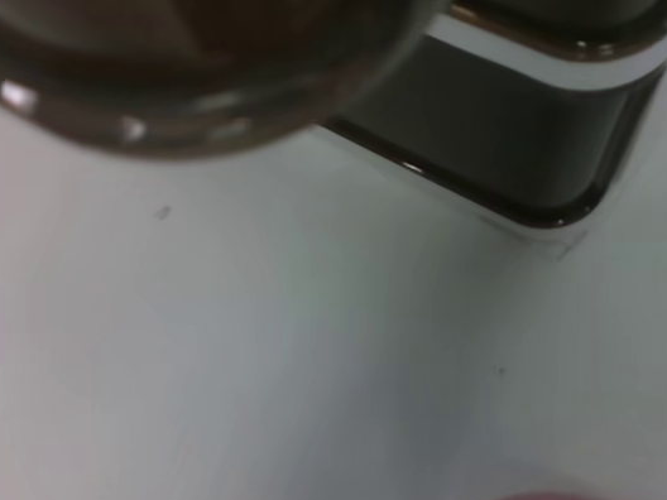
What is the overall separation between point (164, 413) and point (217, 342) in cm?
2.8

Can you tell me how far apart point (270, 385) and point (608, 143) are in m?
0.126

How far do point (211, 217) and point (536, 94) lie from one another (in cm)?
13.0

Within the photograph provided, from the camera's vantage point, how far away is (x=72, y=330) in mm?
262

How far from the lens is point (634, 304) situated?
245 mm

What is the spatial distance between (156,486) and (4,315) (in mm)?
79

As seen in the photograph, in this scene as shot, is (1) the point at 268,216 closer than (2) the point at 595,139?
No

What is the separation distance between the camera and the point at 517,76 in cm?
16.4

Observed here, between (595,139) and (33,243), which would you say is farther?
(33,243)

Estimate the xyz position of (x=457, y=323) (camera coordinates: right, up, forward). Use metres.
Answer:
(0.039, -0.023, 0.249)

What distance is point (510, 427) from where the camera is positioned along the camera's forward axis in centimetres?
24.1

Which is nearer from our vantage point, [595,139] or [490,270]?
[595,139]

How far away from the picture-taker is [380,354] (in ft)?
0.820

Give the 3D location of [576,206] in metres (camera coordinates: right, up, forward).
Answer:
(0.069, 0.012, 0.225)

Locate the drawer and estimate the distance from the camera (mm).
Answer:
[493,118], 189 mm

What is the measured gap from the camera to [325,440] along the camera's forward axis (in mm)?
247

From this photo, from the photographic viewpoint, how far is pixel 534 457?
0.784ft

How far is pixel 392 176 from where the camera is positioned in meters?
0.260
